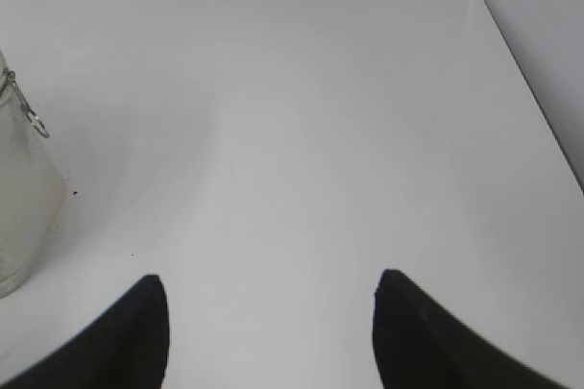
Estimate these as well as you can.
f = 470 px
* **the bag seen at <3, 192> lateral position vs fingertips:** left by 0.18 meters
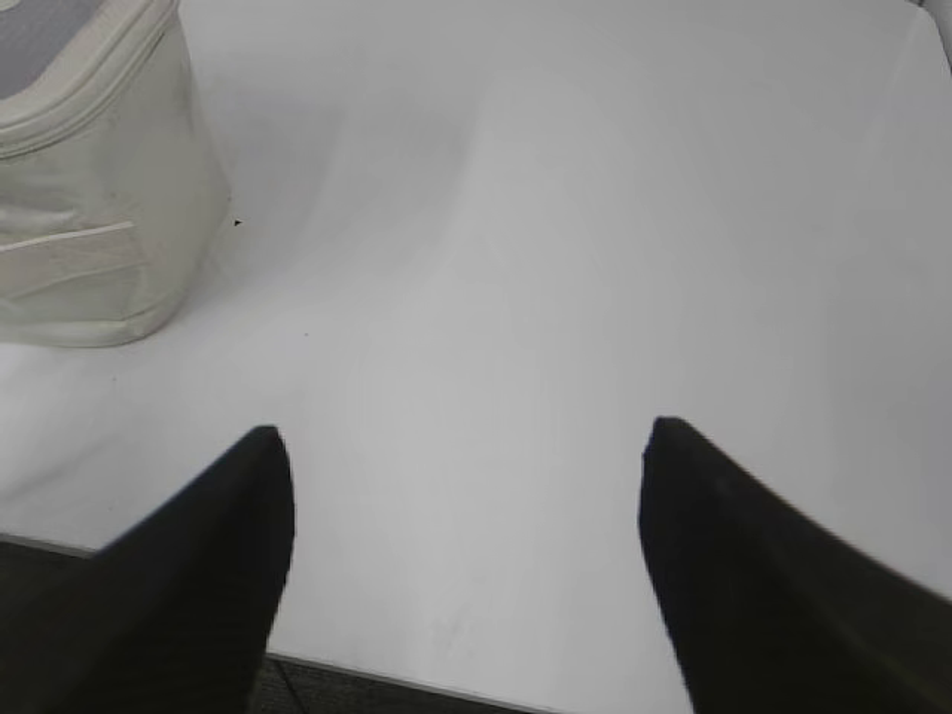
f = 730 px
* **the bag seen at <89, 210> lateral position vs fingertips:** left by 0.15 meters
